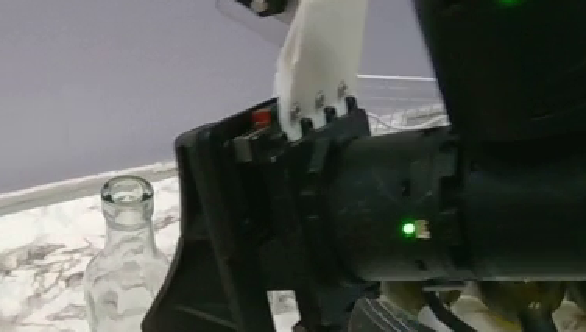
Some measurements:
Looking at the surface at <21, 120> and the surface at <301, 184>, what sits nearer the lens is the surface at <301, 184>.
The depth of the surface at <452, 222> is 229 mm.
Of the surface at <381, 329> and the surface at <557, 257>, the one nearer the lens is the surface at <381, 329>.
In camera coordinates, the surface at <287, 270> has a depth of 258 mm.
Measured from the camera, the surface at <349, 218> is 250 mm away.
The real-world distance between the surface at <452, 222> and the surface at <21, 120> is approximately 585 mm.
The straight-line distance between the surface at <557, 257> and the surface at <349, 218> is 68 mm.
